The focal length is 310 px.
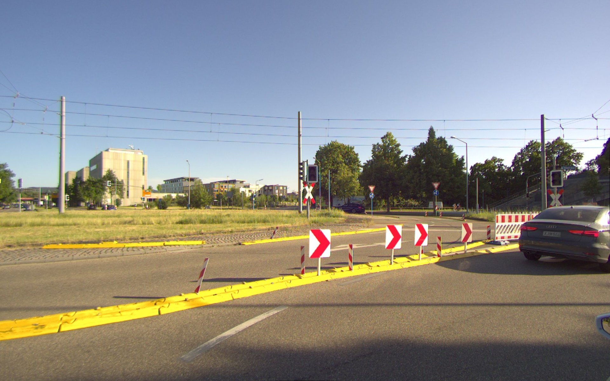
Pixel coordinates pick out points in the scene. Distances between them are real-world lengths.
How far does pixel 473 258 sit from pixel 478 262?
0.50m

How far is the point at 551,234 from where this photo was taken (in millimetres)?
6820

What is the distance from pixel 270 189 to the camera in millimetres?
73455

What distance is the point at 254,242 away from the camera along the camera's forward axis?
10.1 meters

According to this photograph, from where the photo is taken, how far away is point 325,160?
74311 mm

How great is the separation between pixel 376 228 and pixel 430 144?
35.1 metres

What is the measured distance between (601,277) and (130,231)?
13.1 metres

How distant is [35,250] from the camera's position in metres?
7.86

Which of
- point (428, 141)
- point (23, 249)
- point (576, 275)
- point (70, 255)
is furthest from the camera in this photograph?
point (428, 141)

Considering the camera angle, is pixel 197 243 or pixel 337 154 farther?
pixel 337 154

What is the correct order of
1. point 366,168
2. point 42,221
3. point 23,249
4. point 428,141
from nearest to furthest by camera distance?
point 23,249 < point 42,221 < point 428,141 < point 366,168

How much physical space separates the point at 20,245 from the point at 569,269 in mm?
13562

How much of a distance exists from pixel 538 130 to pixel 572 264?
23.8 meters

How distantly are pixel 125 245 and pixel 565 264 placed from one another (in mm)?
11185

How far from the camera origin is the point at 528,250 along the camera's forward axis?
276 inches

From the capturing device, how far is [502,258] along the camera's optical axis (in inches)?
315

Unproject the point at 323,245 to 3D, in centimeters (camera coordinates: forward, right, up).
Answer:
(598, 30, -98)

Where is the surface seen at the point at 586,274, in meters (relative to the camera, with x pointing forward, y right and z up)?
(6.47, 5.78, -1.62)

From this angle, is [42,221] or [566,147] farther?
[566,147]

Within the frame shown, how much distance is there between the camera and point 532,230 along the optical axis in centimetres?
716

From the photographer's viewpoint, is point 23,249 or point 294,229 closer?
point 23,249

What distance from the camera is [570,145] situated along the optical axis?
7653 centimetres

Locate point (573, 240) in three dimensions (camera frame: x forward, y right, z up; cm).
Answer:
(645, 550, -94)
